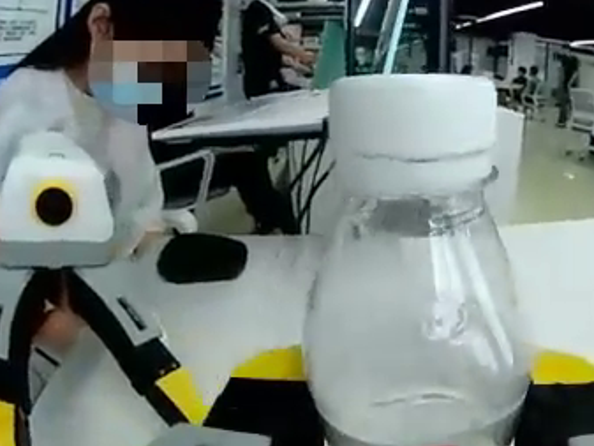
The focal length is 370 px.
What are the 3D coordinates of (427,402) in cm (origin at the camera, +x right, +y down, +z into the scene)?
(2.2, 3.4, 6.1)

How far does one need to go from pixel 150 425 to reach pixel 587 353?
306 millimetres

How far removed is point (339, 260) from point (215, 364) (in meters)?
0.221

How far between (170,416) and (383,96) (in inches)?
6.69

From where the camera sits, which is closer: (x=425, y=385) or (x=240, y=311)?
(x=425, y=385)

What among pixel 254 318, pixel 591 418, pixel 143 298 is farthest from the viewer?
pixel 143 298

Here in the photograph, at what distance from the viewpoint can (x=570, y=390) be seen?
0.066 m

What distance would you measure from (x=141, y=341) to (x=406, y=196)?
179 millimetres

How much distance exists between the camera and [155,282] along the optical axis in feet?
1.201

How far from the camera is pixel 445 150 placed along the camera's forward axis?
55 millimetres

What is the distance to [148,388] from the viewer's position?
162mm

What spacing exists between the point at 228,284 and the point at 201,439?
300 mm

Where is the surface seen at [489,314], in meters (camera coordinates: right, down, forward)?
(0.034, 0.018, 0.061)

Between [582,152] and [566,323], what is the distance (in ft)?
13.428

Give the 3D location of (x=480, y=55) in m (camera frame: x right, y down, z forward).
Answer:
(2.326, -2.242, 4.140)

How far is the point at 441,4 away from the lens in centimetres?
40.9

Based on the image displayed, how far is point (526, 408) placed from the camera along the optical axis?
0.067 meters

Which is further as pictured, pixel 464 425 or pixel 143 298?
pixel 143 298

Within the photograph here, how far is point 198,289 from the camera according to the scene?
35.3 cm

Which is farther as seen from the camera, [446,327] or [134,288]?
[134,288]

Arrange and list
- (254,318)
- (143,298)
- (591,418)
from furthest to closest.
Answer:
(143,298)
(254,318)
(591,418)

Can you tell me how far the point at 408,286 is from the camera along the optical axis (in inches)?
2.43

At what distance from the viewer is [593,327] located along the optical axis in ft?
0.728
